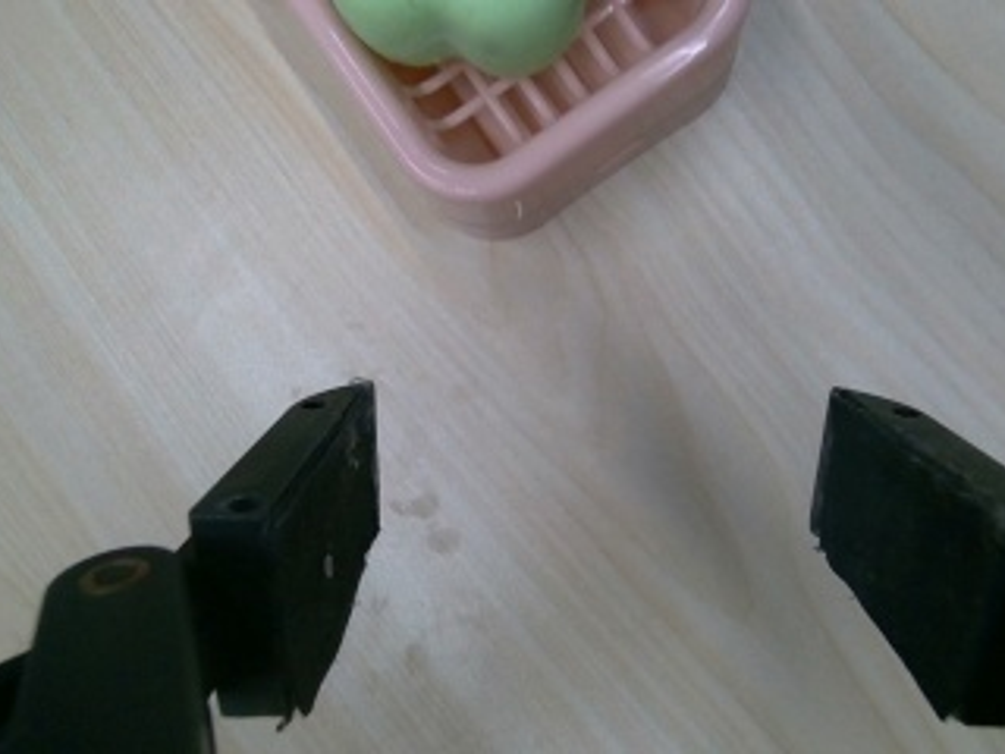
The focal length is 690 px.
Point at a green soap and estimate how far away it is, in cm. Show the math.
Position in the image: (510, 36)
Opposite edges: (362, 39), (573, 39)
Size in pixels = 573 - 362 = 211 px
Physical size: about 4.3 cm
Distance from the camera = focal length * physical size / size in pixels = 690 * 4.3 / 211 = 14.1 cm
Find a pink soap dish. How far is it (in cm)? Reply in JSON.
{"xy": [504, 146], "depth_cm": 15.6}
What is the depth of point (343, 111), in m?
0.179
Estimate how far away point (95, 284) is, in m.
0.188
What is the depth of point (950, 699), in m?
0.071
